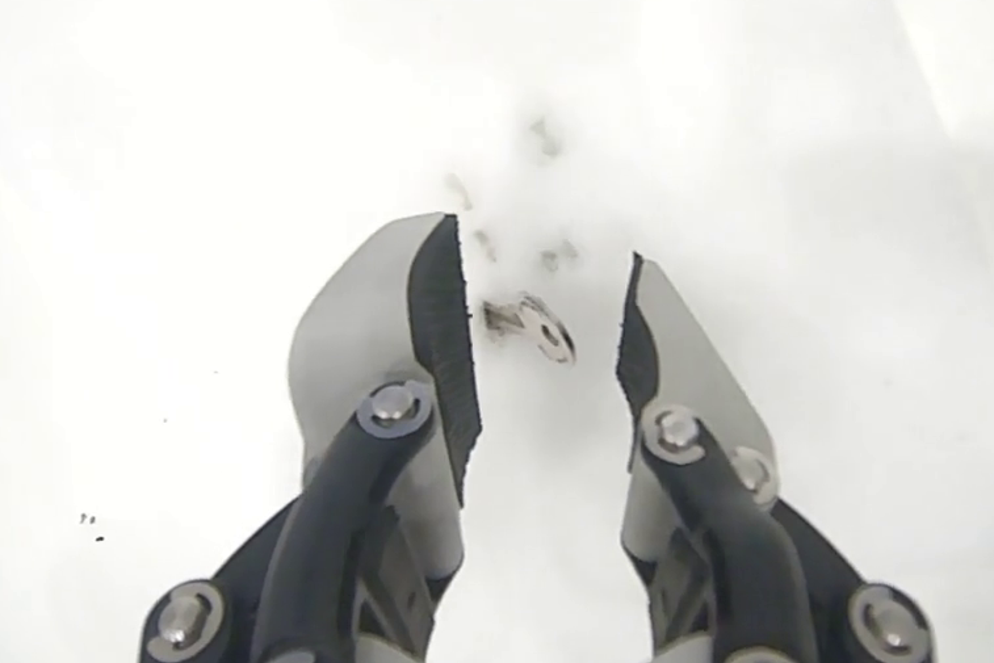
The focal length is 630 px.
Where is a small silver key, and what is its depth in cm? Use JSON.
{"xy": [532, 327], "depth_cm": 17.0}
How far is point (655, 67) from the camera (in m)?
0.146
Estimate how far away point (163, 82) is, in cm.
16.0
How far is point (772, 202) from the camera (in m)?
0.154
